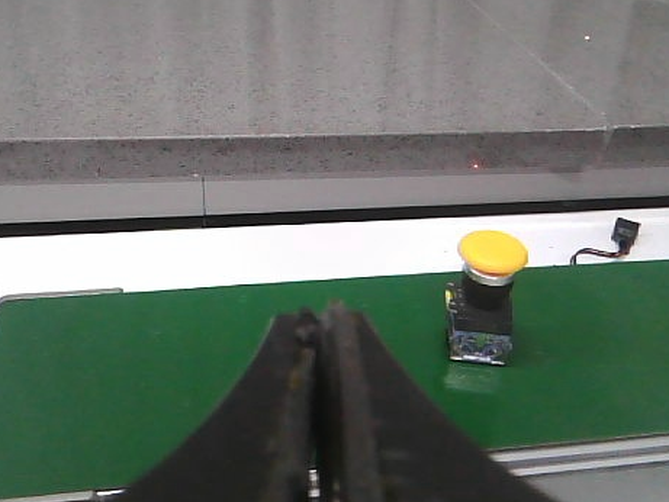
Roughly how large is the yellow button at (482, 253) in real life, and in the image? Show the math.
Actual size ≈ 4.0 cm
Endpoints: (459, 253), (527, 253)
Size in pixels = 527 - 459 = 68 px
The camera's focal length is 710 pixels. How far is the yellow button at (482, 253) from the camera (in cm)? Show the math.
Distance from the camera = focal length · actual size / size in pixels = 710 · 4.0 / 68 = 41.8 cm
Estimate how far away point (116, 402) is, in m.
0.388
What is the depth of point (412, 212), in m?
0.690
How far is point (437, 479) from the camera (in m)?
0.068
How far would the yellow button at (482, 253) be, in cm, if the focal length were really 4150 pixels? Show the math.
Distance from the camera = focal length · actual size / size in pixels = 4150 · 4.0 / 68 = 244.1 cm
